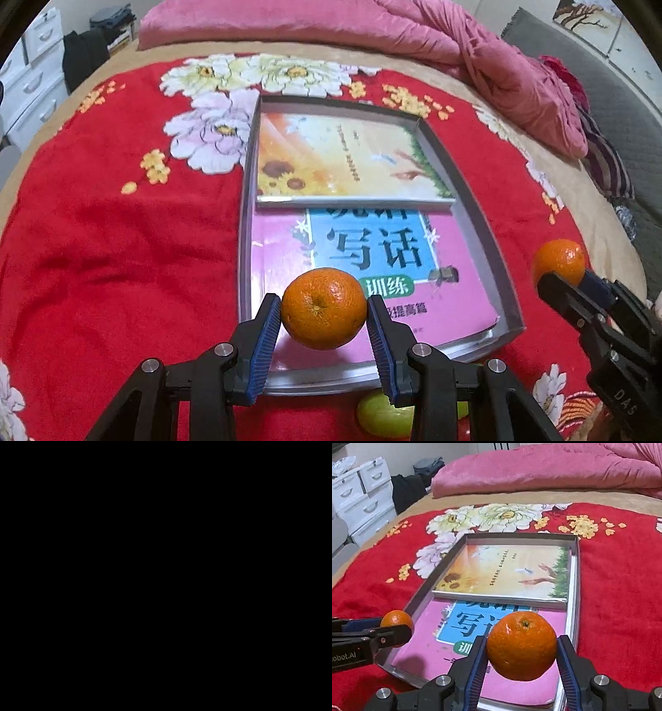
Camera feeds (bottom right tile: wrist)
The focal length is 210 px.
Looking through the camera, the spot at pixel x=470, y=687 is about 7.1 cm away.
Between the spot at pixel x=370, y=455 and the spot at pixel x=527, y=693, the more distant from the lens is the spot at pixel x=370, y=455.
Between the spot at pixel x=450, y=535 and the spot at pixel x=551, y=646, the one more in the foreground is the spot at pixel x=551, y=646.
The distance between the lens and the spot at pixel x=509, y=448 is 281.0 cm.
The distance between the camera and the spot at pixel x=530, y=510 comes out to 48.7 cm.
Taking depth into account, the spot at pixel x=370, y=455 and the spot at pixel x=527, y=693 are 221.5 cm apart.
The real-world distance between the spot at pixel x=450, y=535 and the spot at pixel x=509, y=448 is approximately 305.6 cm.
